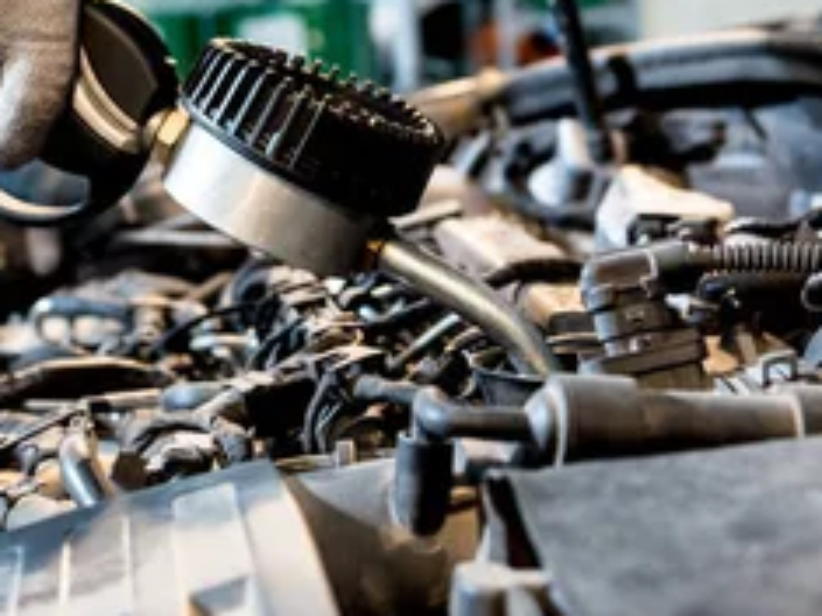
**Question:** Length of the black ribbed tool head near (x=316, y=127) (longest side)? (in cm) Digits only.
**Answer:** 8.9

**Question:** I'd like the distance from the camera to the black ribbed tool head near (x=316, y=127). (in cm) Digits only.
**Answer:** 58.5

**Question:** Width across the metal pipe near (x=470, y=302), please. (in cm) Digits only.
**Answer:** 1.3

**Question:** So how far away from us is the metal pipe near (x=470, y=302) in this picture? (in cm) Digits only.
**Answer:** 60.6

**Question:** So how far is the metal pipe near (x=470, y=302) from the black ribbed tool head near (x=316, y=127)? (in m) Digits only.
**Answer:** 0.085

